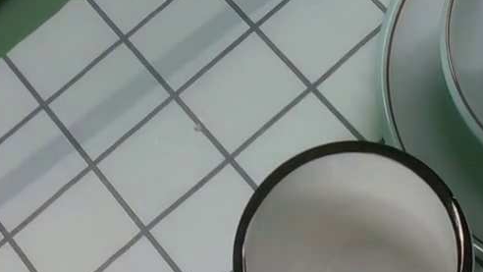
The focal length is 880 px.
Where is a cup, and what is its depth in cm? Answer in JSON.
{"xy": [350, 233], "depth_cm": 33.3}
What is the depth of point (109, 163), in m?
0.388
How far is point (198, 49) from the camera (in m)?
0.399
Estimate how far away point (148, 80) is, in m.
0.398
